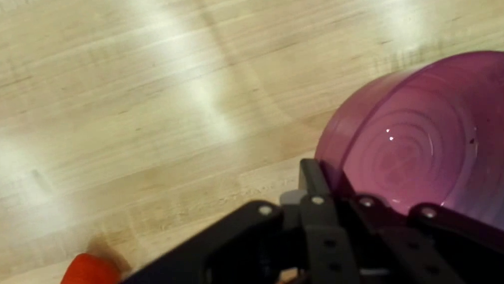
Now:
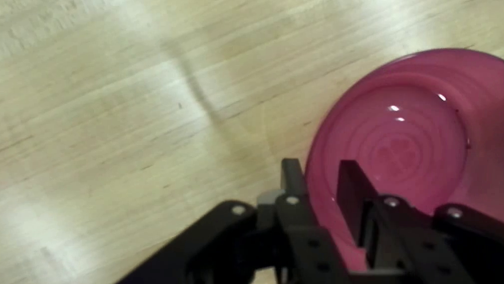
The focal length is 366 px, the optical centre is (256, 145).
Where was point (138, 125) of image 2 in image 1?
[119, 77]
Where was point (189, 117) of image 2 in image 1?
[160, 74]
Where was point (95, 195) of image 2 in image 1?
[80, 131]
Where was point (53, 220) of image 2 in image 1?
[43, 148]
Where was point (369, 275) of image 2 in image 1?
on the gripper
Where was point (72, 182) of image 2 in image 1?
[61, 118]
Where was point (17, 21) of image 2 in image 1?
out of view
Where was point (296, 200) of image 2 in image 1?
on the gripper
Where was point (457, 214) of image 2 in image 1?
on the gripper
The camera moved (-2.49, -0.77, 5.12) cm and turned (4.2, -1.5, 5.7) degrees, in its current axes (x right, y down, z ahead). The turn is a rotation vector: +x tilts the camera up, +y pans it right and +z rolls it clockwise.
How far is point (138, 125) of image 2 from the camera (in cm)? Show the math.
Match in image 1: (119, 77)
Lens distortion: small
Corrected for the turn = (119, 77) rotated by (-4.2, 1.5, -5.7) degrees = (126, 118)
Parallax in x = 126 - 138 = -12 px
Pixels from centre = 126 - 256 = -130 px
Depth = (focal length · move right - pixels from centre · move ahead) / parallax = (366 · (-2.49) - (-130) · 5.12) / (-12) = (-911.34 - (-665.6)) / (-12) = -245.74 / (-12) = 20.5 cm
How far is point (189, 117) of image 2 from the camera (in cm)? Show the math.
Match in image 1: (160, 74)
Lens distortion: small
Corrected for the turn = (160, 74) rotated by (-4.2, 1.5, -5.7) degrees = (166, 111)
Parallax in x = 166 - 189 = -23 px
Pixels from centre = 166 - 256 = -90 px
Depth = (focal length · move right - pixels from centre · move ahead) / parallax = (366 · (-2.49) - (-90) · 5.12) / (-23) = (-911.34 - (-460.8)) / (-23) = -450.54 / (-23) = 19.6 cm
